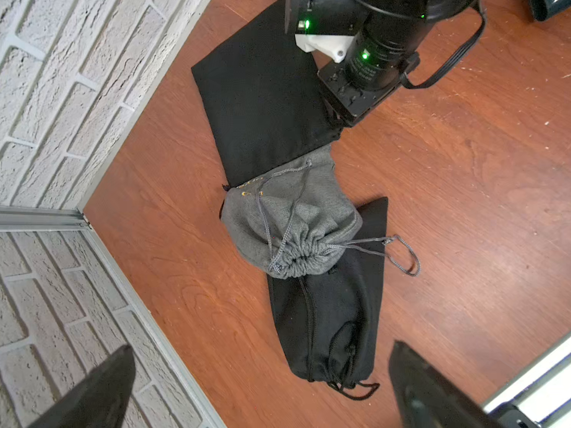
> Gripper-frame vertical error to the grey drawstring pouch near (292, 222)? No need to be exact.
Down by 8 cm
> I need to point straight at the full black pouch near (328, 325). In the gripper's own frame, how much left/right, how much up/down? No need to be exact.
Right by 8 cm, down by 18 cm
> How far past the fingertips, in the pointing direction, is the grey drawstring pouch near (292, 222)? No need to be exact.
23 cm
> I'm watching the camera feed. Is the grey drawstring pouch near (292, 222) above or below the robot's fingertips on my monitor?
Above
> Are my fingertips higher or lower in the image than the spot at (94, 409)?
Higher
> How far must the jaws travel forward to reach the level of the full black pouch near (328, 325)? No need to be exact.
16 cm
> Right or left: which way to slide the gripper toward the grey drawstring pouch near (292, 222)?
Right
